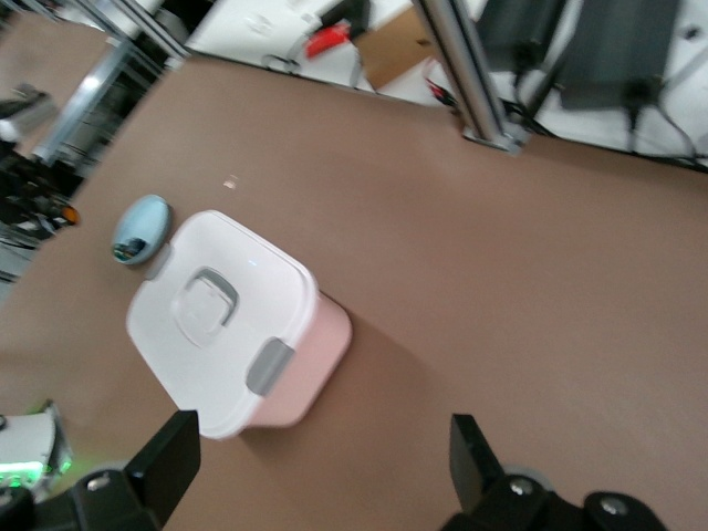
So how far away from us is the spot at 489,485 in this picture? The camera is 11.1 cm from the spot at 489,485.
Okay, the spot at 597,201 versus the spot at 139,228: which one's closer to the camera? The spot at 597,201, it seems.
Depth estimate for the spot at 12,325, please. I'd estimate 122.7 cm.
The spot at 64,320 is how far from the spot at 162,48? I'd say 87.0 cm.
